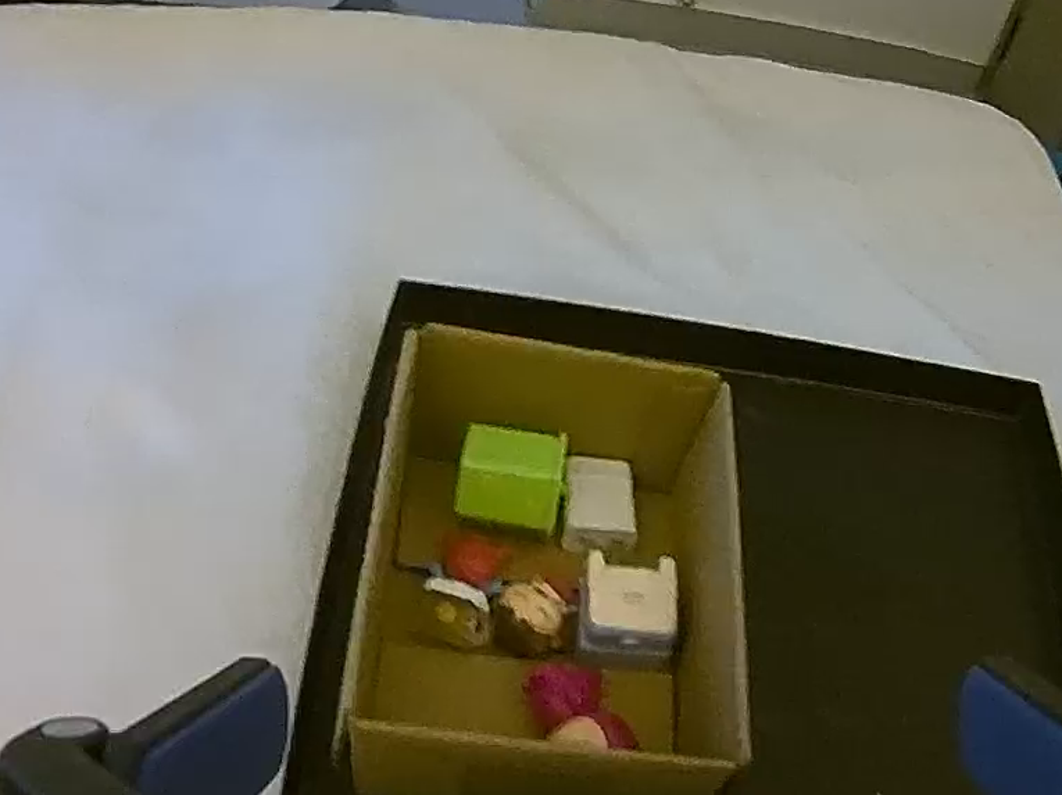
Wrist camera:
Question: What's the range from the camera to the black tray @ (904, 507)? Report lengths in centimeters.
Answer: 59.2 centimeters.

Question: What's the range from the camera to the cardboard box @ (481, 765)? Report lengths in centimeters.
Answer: 37.2 centimeters.

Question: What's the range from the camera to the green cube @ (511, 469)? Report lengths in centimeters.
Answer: 48.4 centimeters.

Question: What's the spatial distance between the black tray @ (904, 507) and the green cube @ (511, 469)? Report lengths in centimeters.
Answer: roughly 24.4 centimeters

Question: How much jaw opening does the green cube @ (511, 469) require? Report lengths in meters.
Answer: My estimate is 0.050 meters.

